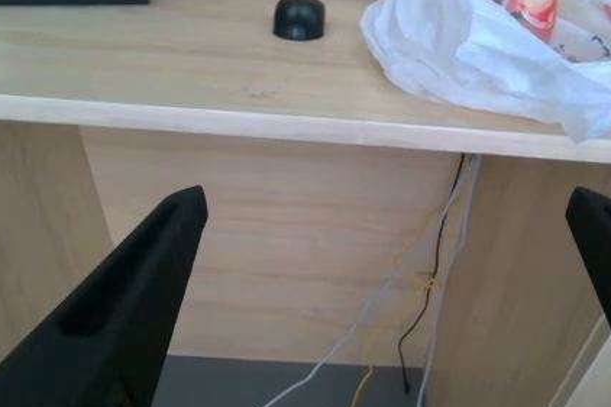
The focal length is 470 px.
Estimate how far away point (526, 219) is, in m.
0.651
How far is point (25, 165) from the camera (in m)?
0.721
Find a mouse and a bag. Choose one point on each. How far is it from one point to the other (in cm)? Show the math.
Mouse: pixel (296, 21), depth: about 45.6 cm
Bag: pixel (453, 49), depth: about 30.0 cm
Difference across the image: about 14.7 cm
Depth difference = 45.6 - 30.0 = 15.6 cm
Straight-line distance = sqrt(difference across the image^2 + depth difference^2) = sqrt(14.7^2 + 15.6^2) = 21.4 cm
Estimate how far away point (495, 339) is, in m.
0.748
